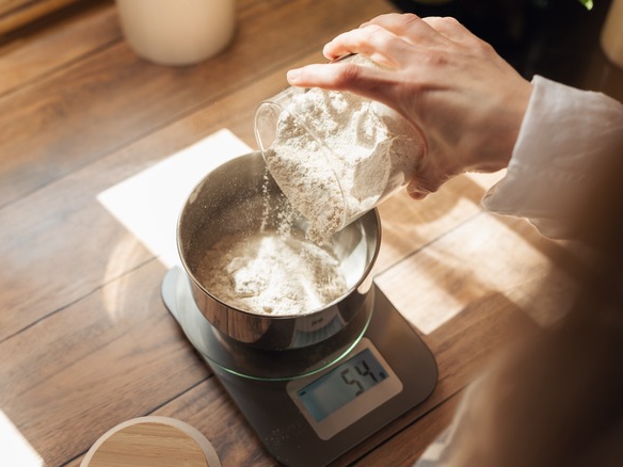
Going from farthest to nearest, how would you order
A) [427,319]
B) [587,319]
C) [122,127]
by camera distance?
[122,127], [427,319], [587,319]

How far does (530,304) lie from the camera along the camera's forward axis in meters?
0.26

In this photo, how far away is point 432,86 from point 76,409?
55 centimetres

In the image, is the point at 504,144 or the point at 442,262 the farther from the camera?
the point at 442,262

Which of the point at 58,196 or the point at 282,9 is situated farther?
the point at 282,9

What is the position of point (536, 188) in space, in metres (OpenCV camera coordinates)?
(0.19, -0.04, 0.64)

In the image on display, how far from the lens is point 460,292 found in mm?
978

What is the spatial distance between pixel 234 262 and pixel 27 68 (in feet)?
1.86

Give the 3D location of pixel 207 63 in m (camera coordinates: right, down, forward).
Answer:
(-0.17, -0.28, 1.21)

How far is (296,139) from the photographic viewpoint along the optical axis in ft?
2.45

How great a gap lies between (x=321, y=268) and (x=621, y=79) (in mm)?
678

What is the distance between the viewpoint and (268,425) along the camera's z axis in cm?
84

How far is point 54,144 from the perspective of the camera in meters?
1.11

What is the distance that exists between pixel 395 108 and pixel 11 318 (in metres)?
0.56

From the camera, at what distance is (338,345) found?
875 millimetres

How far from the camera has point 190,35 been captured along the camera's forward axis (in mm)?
1169

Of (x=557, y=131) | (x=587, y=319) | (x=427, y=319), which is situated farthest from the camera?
(x=427, y=319)

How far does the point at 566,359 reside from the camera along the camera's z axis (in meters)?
0.25

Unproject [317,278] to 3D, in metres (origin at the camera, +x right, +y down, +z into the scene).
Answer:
(0.01, 0.05, 0.87)

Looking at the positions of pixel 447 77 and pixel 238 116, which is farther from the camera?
pixel 238 116

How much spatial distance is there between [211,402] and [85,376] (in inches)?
6.1

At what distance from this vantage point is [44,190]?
106cm

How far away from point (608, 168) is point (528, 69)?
1177 mm
